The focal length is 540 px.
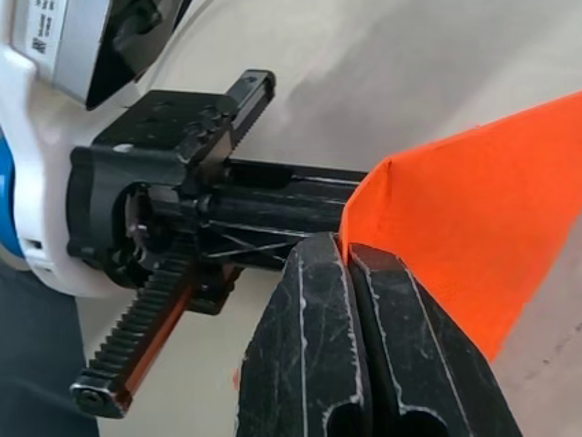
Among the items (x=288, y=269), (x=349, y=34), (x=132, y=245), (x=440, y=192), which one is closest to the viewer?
(x=288, y=269)

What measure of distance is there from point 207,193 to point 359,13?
0.356 feet

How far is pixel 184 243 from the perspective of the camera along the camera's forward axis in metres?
0.146

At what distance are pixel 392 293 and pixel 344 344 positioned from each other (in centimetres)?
1.3

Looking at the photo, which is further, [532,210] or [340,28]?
[340,28]

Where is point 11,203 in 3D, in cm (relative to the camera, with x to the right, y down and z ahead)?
(-7.8, -0.4, 15.0)

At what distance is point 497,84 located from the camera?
0.526ft

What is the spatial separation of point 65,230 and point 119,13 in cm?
6.2

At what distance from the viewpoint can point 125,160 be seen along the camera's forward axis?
131mm

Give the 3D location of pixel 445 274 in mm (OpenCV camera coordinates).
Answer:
(35, 13, 121)

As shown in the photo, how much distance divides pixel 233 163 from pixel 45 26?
58mm

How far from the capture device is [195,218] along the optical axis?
139mm

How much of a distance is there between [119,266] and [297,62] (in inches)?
4.66

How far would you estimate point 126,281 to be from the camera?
0.485 feet

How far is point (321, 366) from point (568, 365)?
0.302 ft

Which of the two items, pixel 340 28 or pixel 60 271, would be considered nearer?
pixel 60 271

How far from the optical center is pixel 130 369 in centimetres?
12.2

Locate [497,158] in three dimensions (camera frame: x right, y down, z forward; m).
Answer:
(0.047, -0.014, 0.120)

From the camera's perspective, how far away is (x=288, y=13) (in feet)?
0.755

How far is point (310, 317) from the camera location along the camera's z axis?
0.221ft

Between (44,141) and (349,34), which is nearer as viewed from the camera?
(44,141)

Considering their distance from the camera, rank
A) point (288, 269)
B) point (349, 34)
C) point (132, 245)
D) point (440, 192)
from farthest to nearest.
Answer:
point (349, 34)
point (132, 245)
point (440, 192)
point (288, 269)

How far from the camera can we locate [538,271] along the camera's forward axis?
12.9 centimetres
